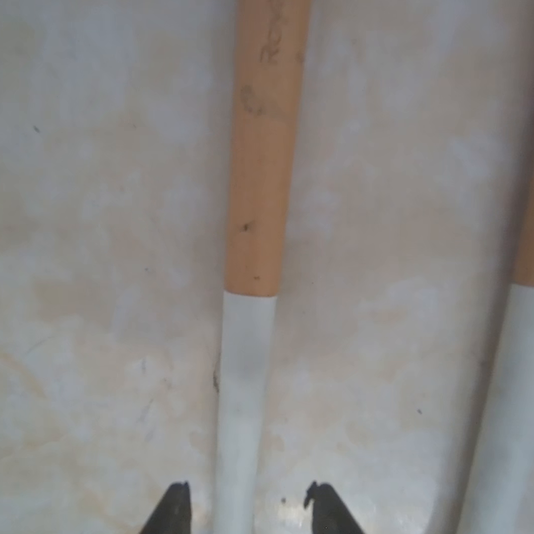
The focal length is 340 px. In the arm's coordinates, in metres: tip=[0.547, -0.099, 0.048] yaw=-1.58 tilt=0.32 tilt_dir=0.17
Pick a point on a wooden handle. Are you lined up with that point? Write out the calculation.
Wooden handle: at (260, 204)
Going straight down, the gripper lands at: (245, 445)
Error right in the picture ≈ 0.005 m
Error up in the picture ≈ 0.075 m
Picture right, in the arm's axes = (cos(yaw), sin(yaw)) = (cos(-1.58), sin(-1.58)) = (-0.009, -1.000)
Picture up, in the arm's axes = (-sin(yaw), cos(yaw)) = (1.000, -0.009)
Move = error right × picture right + error up × picture up = 0.005 × (-0.009, -1.000) + 0.075 × (1.000, -0.009) = (0.075, -0.006) m
Target = tip + move = (0.547, -0.099) + (0.075, -0.006) = (0.622, -0.105) m
Length of the move = √(0.075² + (-0.006)²) = 0.075 m
Lined up (within 0.02 m)? 0.075 ≥ 0.02, so no
